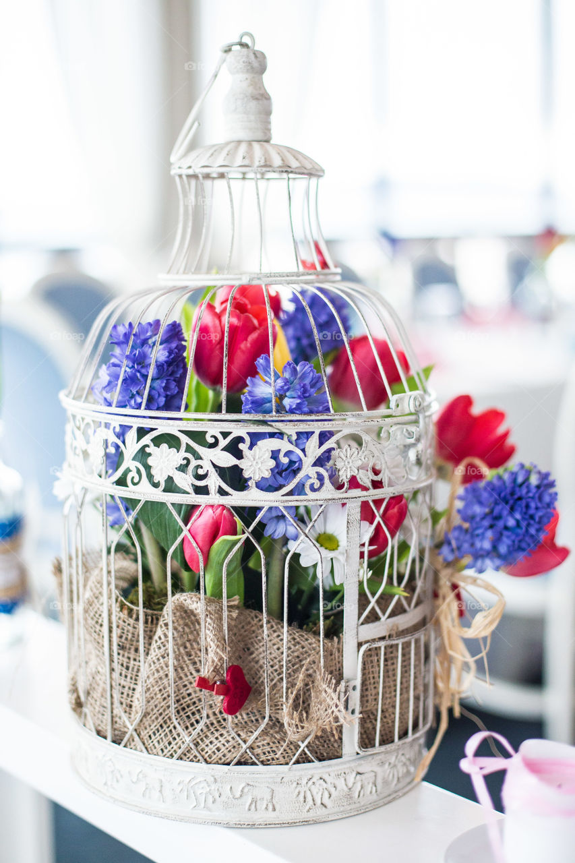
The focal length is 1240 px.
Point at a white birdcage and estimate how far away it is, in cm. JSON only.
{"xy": [276, 499], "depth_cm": 69.0}
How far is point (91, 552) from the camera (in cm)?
79.9
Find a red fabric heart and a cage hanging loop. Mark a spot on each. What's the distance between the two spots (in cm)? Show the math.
Red fabric heart: at (236, 690), depth ≈ 70.1 cm
Cage hanging loop: at (237, 99), depth ≈ 74.8 cm
Difference across the image ≈ 34.8 cm
Depth difference = 74.8 - 70.1 = 4.7 cm
Distance = √(difference across the image² + depth difference²) = √(34.8² + 4.7²) = 35.1 cm
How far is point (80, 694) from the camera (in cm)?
77.9
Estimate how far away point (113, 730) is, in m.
0.75
